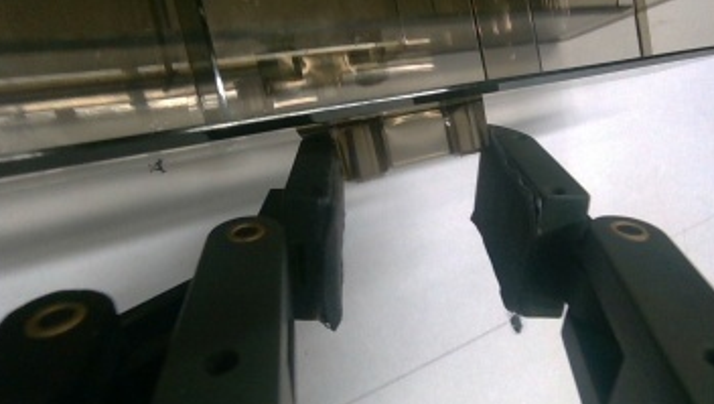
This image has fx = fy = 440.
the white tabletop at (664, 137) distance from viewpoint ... 22 centimeters
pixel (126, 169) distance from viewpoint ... 11 centimeters
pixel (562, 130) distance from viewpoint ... 18 centimeters
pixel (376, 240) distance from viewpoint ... 14 centimeters
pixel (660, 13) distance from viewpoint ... 13 centimeters
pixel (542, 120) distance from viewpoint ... 18 centimeters
